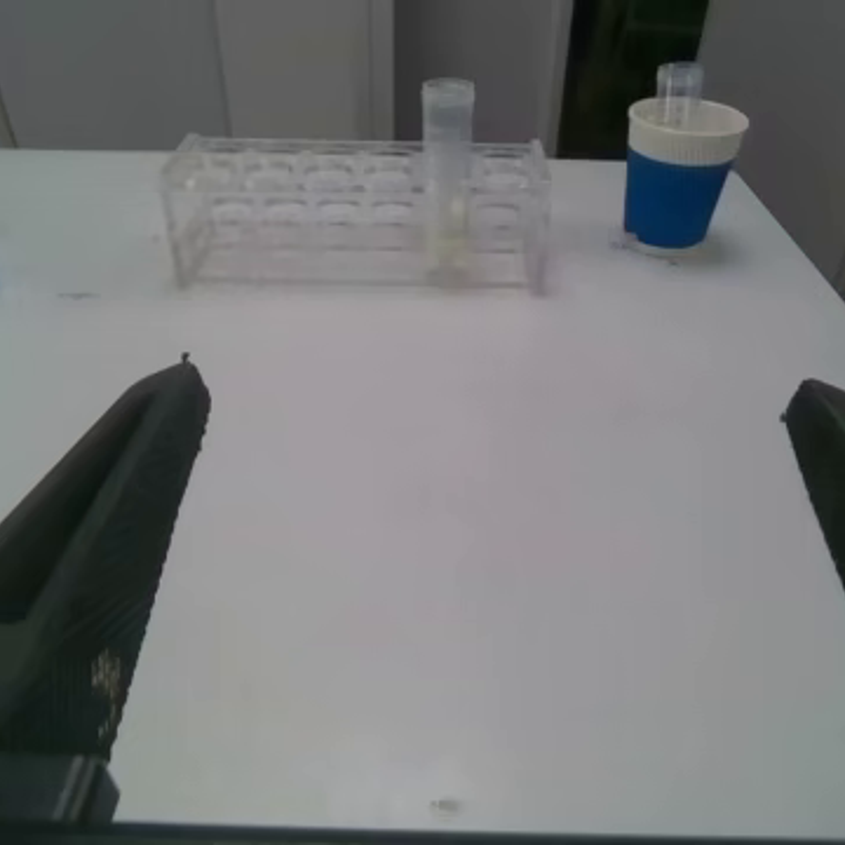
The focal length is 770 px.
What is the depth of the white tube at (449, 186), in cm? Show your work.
Actual size ≈ 12.4 cm
Edge pixels: (449, 78), (449, 285)
Size in pixels = 285 - 78 = 207 px
Distance from the camera = focal length * actual size / size in pixels = 770 * 12.4 / 207 = 46.1 cm
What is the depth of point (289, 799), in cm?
24.4
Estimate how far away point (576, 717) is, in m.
0.267
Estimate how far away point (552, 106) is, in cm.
120.1
